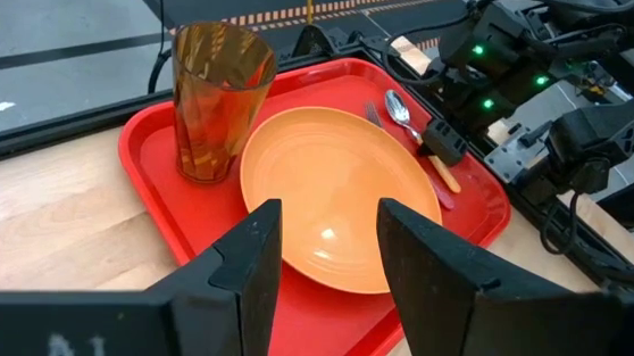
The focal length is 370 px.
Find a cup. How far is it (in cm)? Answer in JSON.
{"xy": [224, 60], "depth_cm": 35.1}
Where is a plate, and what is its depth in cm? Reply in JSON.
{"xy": [323, 162], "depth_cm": 47.4}
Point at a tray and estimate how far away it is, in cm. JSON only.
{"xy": [333, 322], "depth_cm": 35.5}
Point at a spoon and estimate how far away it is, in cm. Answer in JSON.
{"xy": [397, 107], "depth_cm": 59.3}
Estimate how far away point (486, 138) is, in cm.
61.9
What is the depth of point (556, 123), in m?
0.504
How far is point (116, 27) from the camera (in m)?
1.711
